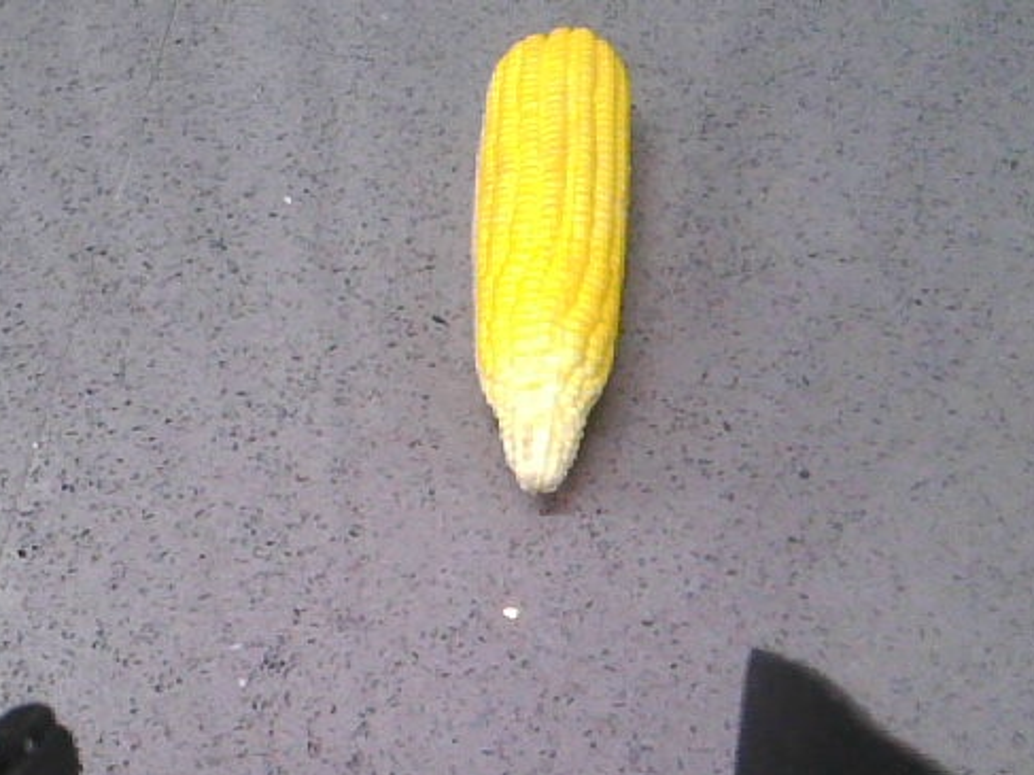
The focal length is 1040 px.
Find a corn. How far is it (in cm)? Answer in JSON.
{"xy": [550, 221], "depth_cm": 31.5}
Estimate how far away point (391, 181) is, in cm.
38.9
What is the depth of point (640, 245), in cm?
37.0
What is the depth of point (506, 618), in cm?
29.0
